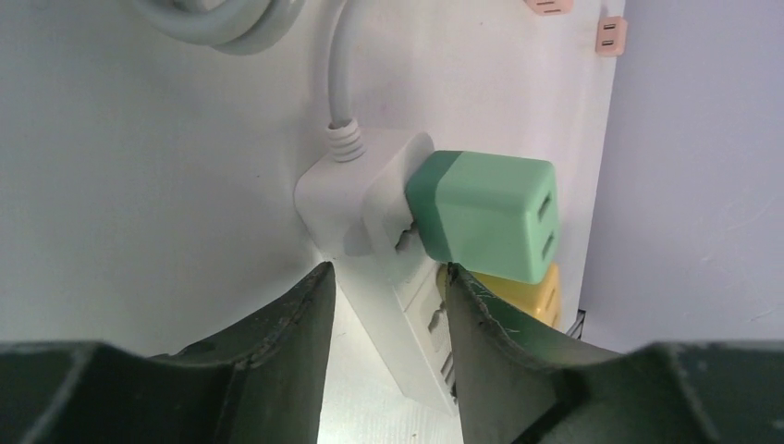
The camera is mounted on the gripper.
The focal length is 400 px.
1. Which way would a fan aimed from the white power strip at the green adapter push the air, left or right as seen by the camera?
right
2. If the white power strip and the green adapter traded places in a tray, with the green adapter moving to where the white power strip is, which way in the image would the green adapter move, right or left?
left
